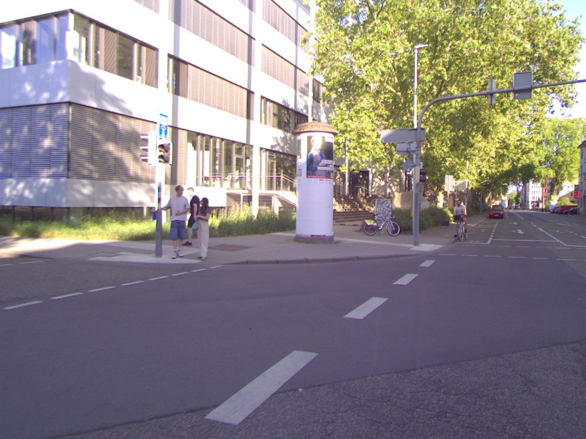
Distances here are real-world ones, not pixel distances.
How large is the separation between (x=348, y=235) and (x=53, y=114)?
1351 cm

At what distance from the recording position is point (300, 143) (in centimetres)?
1565

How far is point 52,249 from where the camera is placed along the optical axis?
12602 millimetres

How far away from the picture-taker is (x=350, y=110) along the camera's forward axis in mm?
21314

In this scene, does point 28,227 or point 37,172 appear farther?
point 37,172

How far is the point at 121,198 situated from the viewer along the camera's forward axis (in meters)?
21.7

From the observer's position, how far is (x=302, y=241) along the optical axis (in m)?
15.5

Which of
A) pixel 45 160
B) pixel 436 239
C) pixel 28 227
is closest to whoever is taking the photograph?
pixel 28 227

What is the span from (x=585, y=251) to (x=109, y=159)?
64.7 ft

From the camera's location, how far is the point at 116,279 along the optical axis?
8.45m

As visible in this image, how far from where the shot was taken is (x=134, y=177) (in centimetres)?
2246

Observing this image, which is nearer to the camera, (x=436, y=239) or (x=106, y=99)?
(x=436, y=239)

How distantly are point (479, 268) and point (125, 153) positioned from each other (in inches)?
694

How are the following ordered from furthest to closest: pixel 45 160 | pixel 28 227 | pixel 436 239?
pixel 45 160, pixel 436 239, pixel 28 227

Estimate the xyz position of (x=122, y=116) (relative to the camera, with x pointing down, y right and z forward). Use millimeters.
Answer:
(-4749, -8081, 21659)

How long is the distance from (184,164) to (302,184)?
1202 centimetres

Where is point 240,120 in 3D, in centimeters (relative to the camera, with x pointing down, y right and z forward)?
(-651, -353, 3031)

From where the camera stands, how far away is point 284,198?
28171 mm

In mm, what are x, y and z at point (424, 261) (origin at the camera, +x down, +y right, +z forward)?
(1064, 3504, 11541)

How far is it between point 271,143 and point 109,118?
1500 cm

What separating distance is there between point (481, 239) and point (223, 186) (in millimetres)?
16428

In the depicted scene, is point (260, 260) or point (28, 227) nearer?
point (260, 260)

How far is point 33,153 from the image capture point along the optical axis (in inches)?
793
